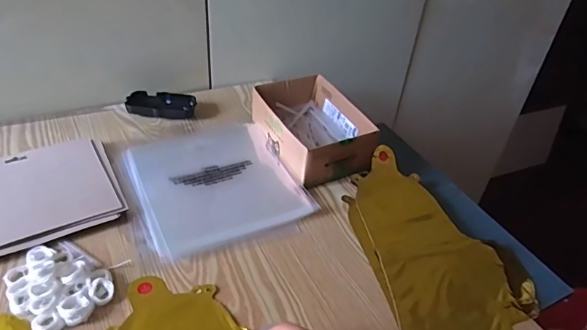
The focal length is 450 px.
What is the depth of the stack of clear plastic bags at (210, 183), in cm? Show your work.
Edge pixels: (156, 252), (314, 199)
Physical size ~ 23.3 cm
Size in pixels = sqrt((314 - 156)**2 + (252 - 199)**2) = 167 px
Depth = focal length * physical size / size in pixels = 450 * 23.3 / 167 = 62.8 cm
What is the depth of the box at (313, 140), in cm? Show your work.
Edge pixels: (273, 82), (350, 175)
Physical size ~ 18.5 cm
Size in pixels = sqrt((350 - 273)**2 + (175 - 82)**2) = 121 px
Depth = focal length * physical size / size in pixels = 450 * 18.5 / 121 = 68.8 cm
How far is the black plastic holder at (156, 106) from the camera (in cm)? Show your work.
Edge pixels: (125, 101), (194, 108)
Physical size ~ 11.6 cm
Size in pixels = sqrt((194 - 125)**2 + (108 - 101)**2) = 69 px
Depth = focal length * physical size / size in pixels = 450 * 11.6 / 69 = 75.7 cm
